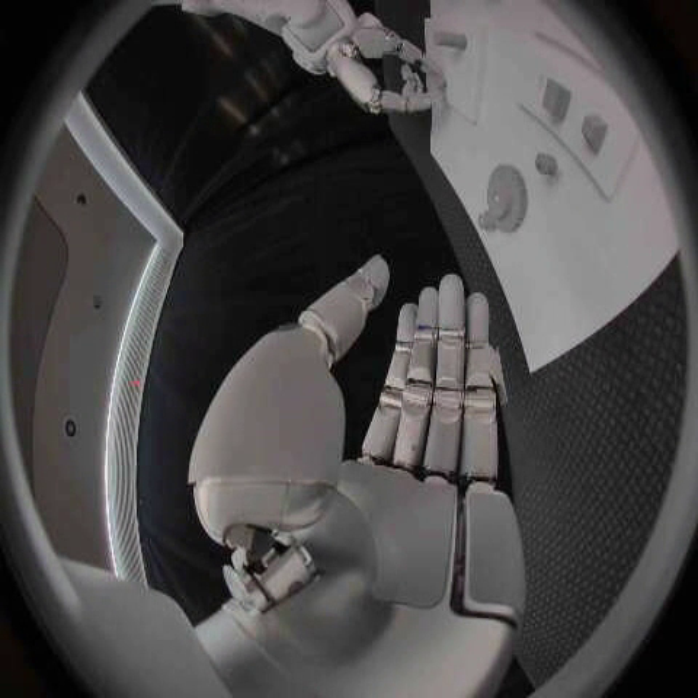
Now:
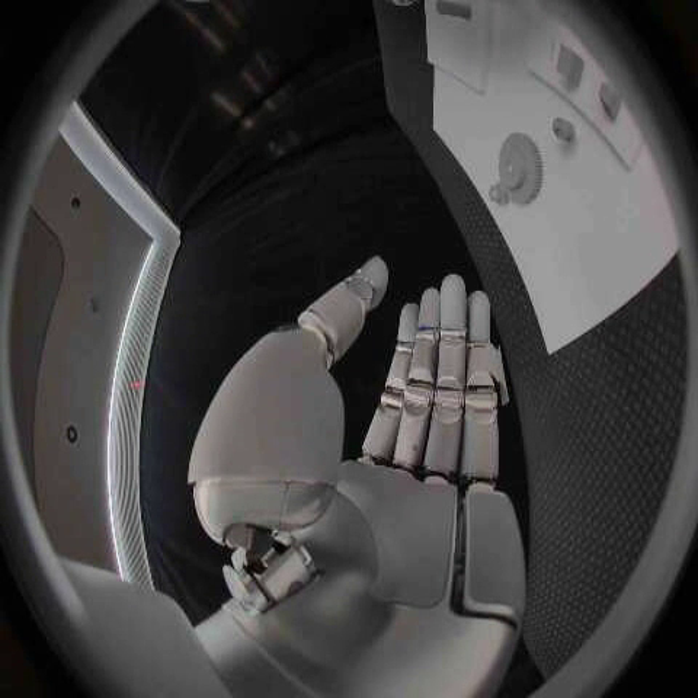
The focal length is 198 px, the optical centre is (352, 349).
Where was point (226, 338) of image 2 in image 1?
[226, 341]
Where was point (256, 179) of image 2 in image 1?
[260, 186]
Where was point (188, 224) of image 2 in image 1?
[191, 227]
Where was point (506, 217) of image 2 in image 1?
[493, 243]
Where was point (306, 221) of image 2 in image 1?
[307, 230]
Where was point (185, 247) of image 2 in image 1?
[187, 250]
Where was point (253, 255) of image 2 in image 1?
[255, 261]
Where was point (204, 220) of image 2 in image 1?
[207, 223]
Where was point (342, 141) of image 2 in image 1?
[344, 152]
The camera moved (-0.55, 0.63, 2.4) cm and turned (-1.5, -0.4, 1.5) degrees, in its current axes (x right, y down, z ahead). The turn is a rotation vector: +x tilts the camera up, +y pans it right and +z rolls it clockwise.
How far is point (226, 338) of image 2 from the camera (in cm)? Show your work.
Match in image 1: (226, 341)
Lens distortion: too large to triangulate
Estimated depth: about 83.2 cm
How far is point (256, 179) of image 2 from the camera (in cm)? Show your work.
Match in image 1: (260, 186)
Lens distortion: too large to triangulate
Estimated depth: about 107.7 cm
